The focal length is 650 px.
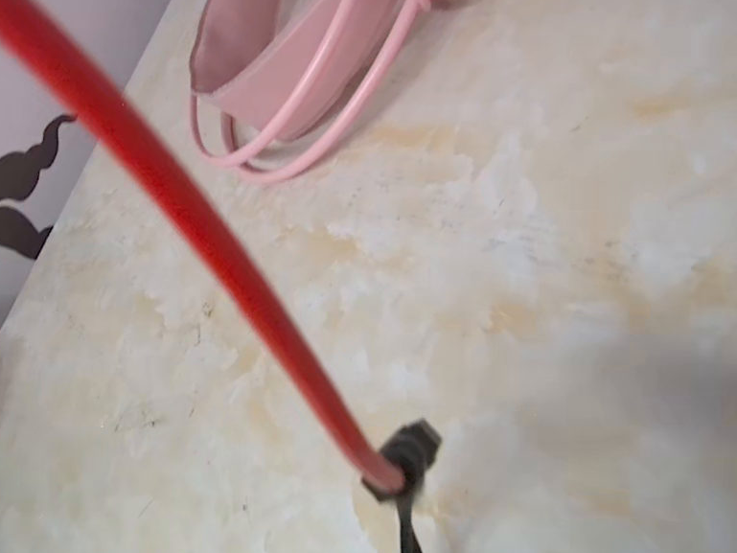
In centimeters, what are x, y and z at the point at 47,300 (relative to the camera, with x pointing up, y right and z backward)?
(-1.7, -25.4, -47.4)

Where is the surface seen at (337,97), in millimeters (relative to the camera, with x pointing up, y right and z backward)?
(74, -16, -284)

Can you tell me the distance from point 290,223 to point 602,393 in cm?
16.4

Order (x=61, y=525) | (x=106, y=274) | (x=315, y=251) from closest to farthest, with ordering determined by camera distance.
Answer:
1. (x=315, y=251)
2. (x=61, y=525)
3. (x=106, y=274)

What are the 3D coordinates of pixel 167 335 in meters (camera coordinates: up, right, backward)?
(-0.030, -0.111, -0.337)

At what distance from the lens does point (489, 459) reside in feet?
0.646

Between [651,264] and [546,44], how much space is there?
9.5 cm

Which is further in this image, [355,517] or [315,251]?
[315,251]

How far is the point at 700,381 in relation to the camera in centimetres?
17.2

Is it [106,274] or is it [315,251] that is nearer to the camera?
[315,251]

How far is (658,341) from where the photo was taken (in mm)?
182

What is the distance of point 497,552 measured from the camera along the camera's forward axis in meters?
0.185

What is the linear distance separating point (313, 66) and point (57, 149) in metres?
0.429

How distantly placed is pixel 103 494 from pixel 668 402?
26.6cm

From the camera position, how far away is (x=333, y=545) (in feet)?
0.715

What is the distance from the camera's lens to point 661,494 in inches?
6.58

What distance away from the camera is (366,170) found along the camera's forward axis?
0.933ft

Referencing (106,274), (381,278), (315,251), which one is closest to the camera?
(381,278)

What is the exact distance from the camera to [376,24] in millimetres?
262

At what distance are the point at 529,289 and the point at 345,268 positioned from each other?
0.082 meters

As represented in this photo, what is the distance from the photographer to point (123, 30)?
1.950ft

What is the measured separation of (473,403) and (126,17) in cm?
54.3

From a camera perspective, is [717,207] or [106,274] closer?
[717,207]
